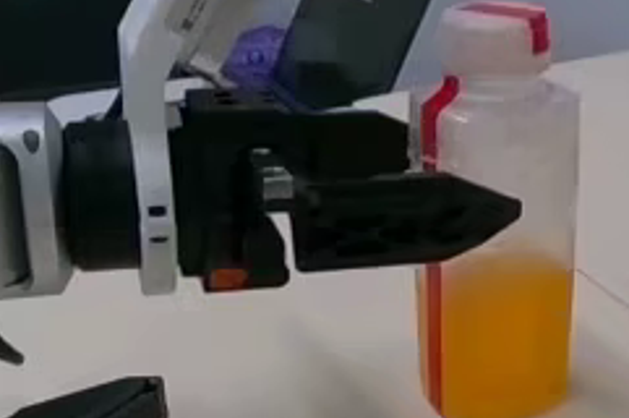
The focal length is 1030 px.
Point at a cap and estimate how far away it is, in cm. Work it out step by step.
Location: (491, 37)
Opposite edges: (441, 40), (548, 36)
Span in the image = √((548 − 441)² + (40 − 36)²) = 107 px
True span ≈ 3.6 cm
Distance from the camera = focal length × true span ÷ span in the image = 1030 × 3.6 ÷ 107 = 34.7 cm
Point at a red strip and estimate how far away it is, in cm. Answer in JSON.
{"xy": [447, 95], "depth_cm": 34.2}
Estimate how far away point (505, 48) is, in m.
0.332
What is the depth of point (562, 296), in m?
0.390
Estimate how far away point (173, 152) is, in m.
0.300
